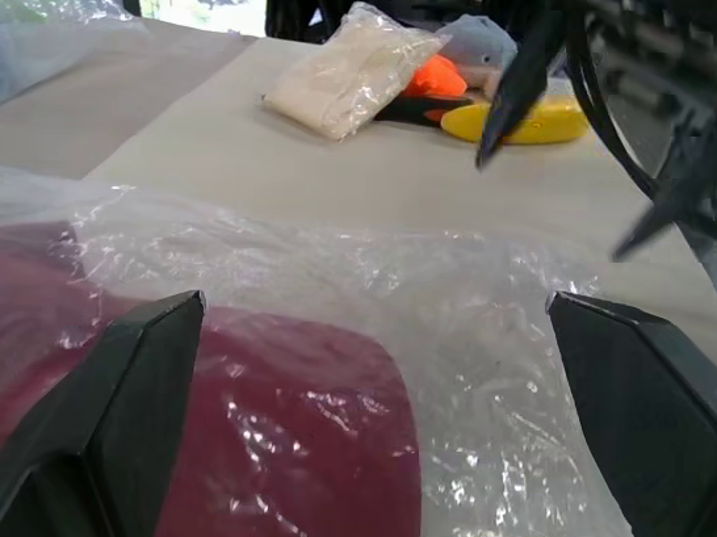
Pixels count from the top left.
**Question:** Nearer to camera: point (172,82), or point (694,511)?
**Answer:** For point (172,82) versus point (694,511), closer to the camera is point (694,511).

**Question:** Given point (166,393) and point (481,373), return the one closer to the camera.
**Answer:** Of point (166,393) and point (481,373), the one in front from the camera's view is point (166,393).

**Question:** Need to know the nearer one: point (12,59) or point (697,366).
**Answer:** Looking at point (12,59) and point (697,366), the camera sits closer to point (697,366).

**Question:** Is point (259,42) at less than 10 inches from the camera?
**Answer:** no

